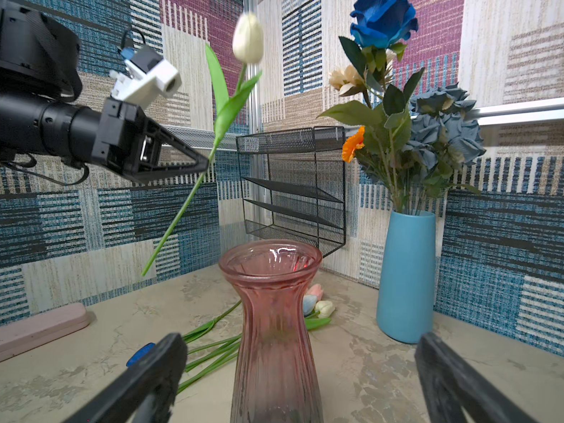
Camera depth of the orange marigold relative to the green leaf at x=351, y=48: farther.
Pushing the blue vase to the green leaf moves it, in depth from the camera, closer
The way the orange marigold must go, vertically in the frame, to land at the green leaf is up.
